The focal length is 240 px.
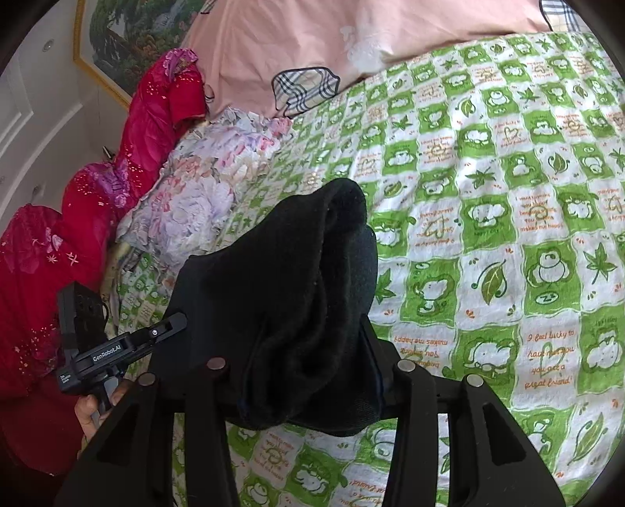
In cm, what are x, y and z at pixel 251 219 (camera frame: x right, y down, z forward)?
(-9.1, -5.9, 36.4)

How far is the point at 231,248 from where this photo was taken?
152 mm

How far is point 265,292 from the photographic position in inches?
4.57

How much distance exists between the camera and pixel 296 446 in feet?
0.428

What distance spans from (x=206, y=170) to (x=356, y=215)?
1.481 ft

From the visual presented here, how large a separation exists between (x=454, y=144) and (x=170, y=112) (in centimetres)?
61.0

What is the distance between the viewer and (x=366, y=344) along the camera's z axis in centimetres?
9.1

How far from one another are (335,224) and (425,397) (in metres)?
0.085

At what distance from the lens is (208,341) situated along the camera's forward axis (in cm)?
15.1

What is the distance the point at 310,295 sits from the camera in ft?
0.289

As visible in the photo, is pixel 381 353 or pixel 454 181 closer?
pixel 381 353

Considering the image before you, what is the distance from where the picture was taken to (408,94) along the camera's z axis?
0.769ft

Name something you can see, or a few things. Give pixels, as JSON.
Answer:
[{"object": "gold-framed painting", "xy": [117, 46]}]

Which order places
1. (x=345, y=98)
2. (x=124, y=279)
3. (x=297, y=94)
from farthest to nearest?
(x=124, y=279) > (x=297, y=94) > (x=345, y=98)

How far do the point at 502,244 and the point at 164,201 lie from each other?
571 millimetres

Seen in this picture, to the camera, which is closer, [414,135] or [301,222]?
[301,222]

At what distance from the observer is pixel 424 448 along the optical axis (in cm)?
4.0

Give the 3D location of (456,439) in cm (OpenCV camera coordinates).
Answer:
(4.8, 6.0, 5.1)
